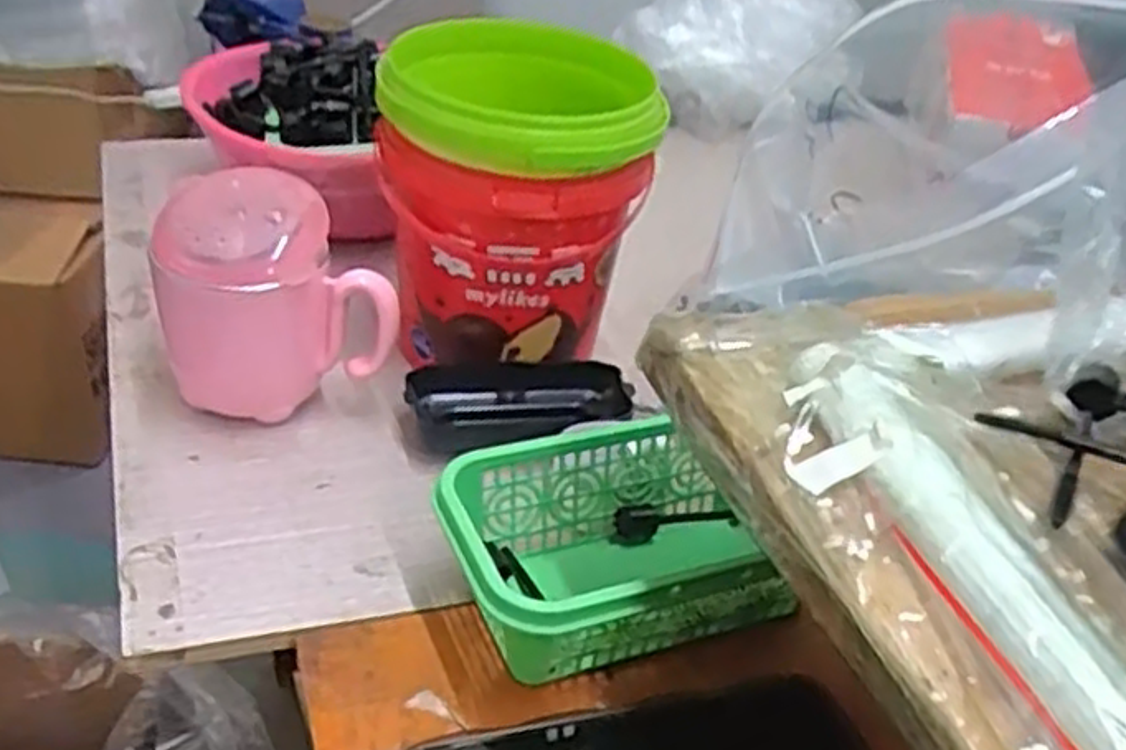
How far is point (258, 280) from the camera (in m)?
0.464
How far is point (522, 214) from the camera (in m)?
0.475
